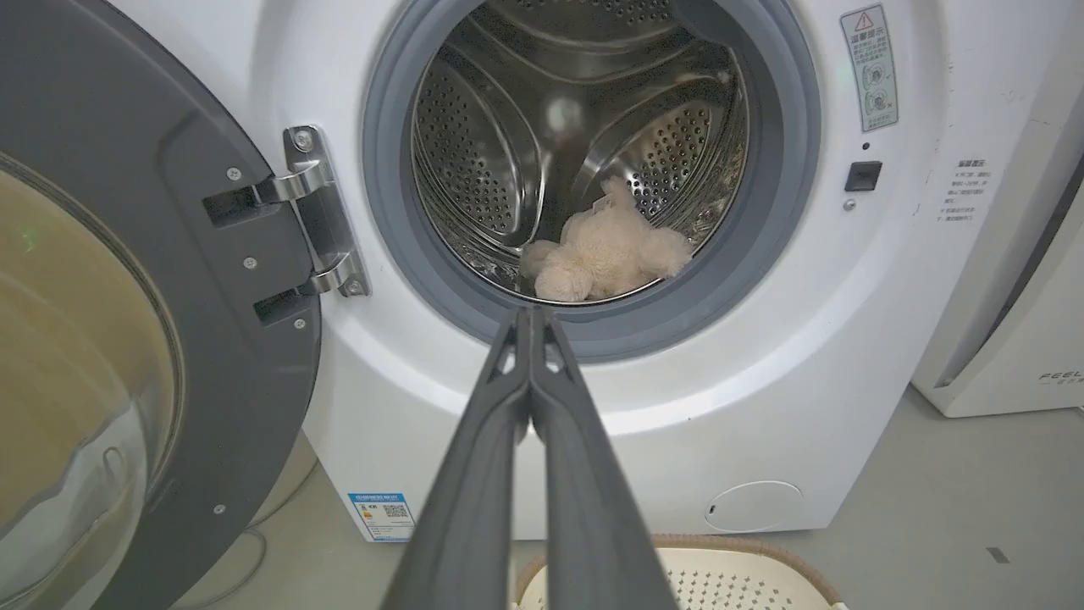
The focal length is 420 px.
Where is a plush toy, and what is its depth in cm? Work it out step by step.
Location: (615, 252)
Edge pixels: (552, 300), (648, 221)
Size in the image = sqrt((648 - 552)^2 + (300 - 221)^2) = 124 px
Physical size ≈ 14.4 cm
Depth = focal length * physical size / size in the image = 420 * 14.4 / 124 = 48.8 cm
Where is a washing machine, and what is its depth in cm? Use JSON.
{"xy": [291, 163], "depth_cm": 30.4}
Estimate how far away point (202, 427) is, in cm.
27.6
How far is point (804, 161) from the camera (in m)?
0.29
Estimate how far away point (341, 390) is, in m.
0.40
